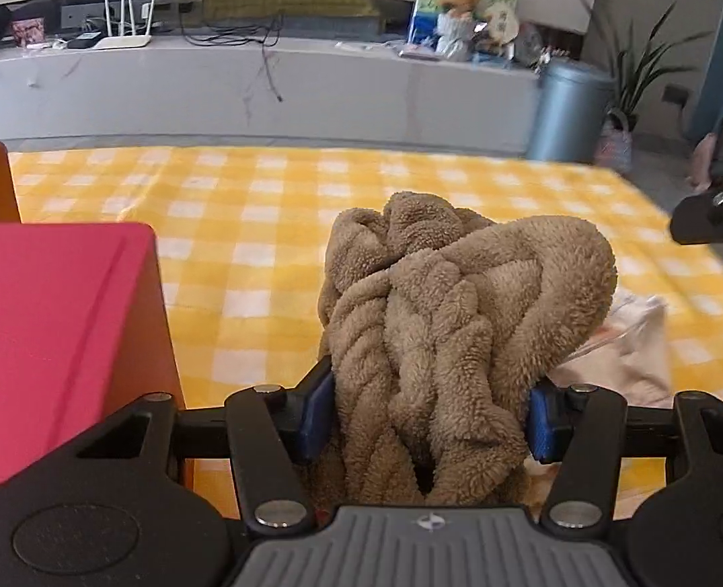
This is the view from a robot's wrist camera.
### Estimate the true distance between the spot at x=362, y=98 and the spot at x=128, y=117.
Approx. 0.7 m.

### does the camera sit more than 0.8 m from the spot at x=363, y=34
Yes.

### Tell me if the spot at x=639, y=475 is farther away than the spot at x=128, y=117.
No.

### Tell me which of the spot at x=200, y=185 and the spot at x=362, y=98 is more distant from the lens.
The spot at x=362, y=98.

### How far back from the lens is the spot at x=486, y=59?
Approx. 1.5 m.

### What depth would a depth sensor at the camera report for the spot at x=696, y=33?
Approx. 1.6 m.

### distance the spot at x=363, y=34 and the spot at x=486, y=59
Approx. 0.4 m.

